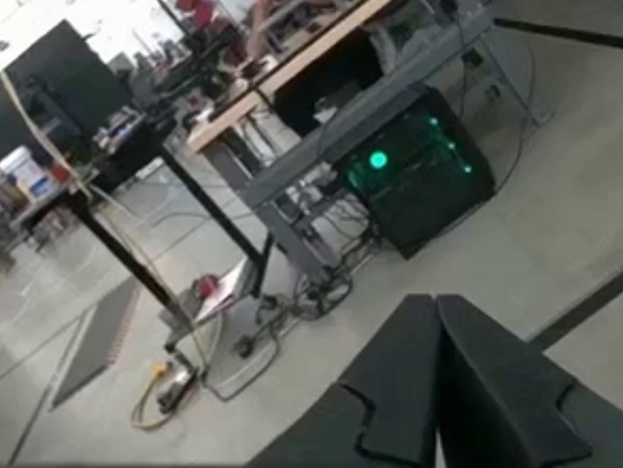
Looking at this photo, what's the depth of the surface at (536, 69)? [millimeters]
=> 3120mm, roughly.
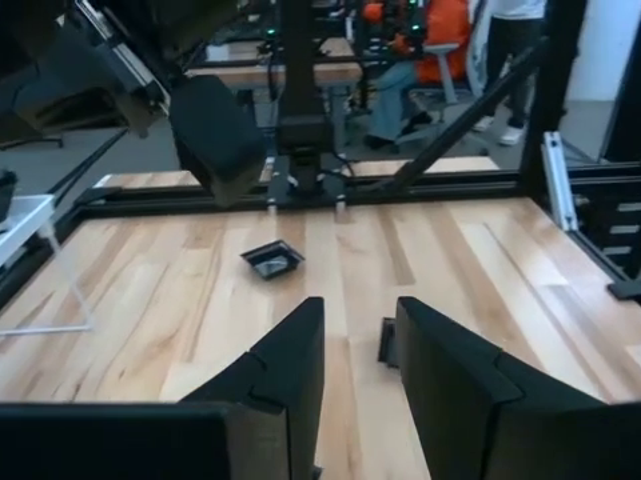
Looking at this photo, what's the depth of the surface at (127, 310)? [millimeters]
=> 500mm, roughly.
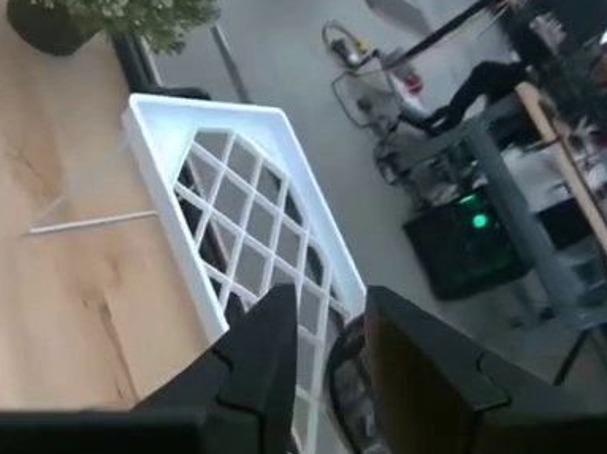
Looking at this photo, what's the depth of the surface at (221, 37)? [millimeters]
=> 2324mm, roughly.
